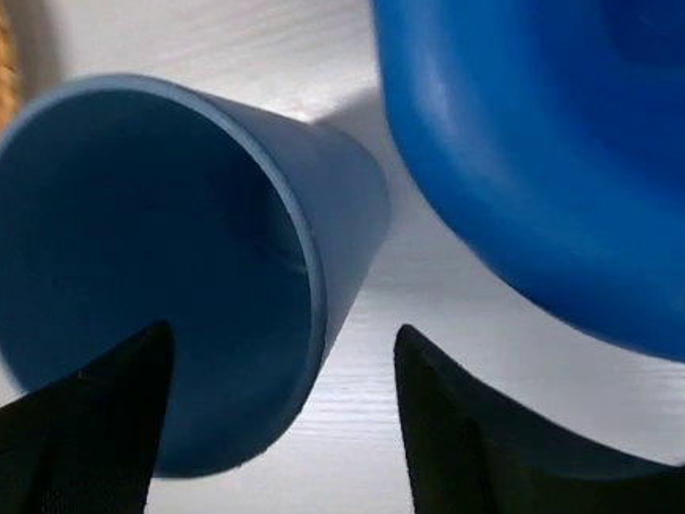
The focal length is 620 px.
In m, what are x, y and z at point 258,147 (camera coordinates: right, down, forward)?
(-0.015, -0.020, 0.110)

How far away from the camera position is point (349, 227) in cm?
15.4

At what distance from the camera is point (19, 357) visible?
0.463 ft

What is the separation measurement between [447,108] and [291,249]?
0.169m

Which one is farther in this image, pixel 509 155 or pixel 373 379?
pixel 373 379

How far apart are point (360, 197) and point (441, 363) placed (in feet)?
0.247

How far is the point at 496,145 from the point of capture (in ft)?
0.265

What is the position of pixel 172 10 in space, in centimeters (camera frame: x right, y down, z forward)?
(-6.7, -9.8, 24.1)

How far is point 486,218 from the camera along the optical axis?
0.275 ft

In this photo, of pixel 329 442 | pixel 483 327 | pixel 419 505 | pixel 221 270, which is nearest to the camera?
pixel 419 505

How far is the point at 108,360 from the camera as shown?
114 mm

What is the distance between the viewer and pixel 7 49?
241mm

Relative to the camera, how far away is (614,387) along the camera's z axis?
0.227 m

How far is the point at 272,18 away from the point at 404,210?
8.8cm

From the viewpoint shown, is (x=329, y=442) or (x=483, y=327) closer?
(x=483, y=327)

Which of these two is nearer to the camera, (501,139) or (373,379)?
(501,139)

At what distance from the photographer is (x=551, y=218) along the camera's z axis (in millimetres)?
81

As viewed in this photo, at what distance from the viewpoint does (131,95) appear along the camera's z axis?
0.408 feet

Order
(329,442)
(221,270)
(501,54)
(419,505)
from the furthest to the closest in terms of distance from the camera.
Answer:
(329,442), (221,270), (419,505), (501,54)

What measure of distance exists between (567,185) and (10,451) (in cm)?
7.6

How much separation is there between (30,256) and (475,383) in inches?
4.25

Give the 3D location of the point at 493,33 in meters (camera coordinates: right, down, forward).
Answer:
(0.019, -0.028, 0.079)

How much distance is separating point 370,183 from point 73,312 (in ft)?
0.331
